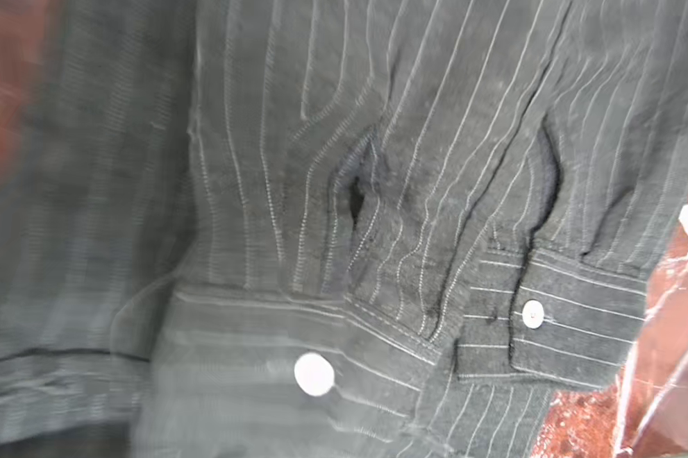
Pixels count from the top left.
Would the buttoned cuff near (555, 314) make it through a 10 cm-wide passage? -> Yes.
